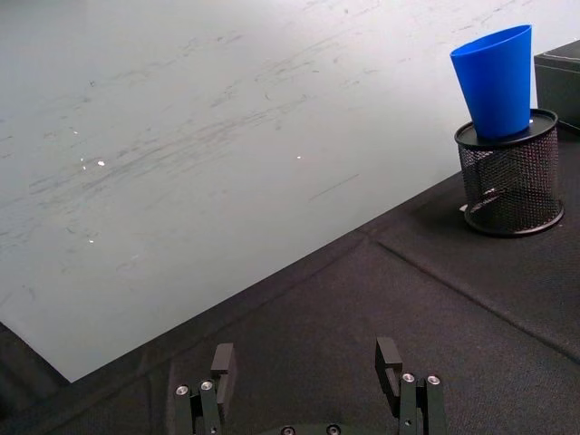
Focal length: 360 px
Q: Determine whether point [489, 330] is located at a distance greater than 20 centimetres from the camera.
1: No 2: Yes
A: 2
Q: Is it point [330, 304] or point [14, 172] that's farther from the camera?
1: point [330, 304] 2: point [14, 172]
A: 2
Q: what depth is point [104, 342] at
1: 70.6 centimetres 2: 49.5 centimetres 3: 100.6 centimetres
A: 1
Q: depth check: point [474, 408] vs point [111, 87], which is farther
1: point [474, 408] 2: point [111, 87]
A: 2
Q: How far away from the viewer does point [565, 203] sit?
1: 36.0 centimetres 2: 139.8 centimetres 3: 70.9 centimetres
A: 1
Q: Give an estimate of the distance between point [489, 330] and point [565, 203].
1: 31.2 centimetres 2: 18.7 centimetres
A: 2
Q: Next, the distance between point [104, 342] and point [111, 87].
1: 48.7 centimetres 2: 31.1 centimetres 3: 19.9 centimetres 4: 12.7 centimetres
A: 1
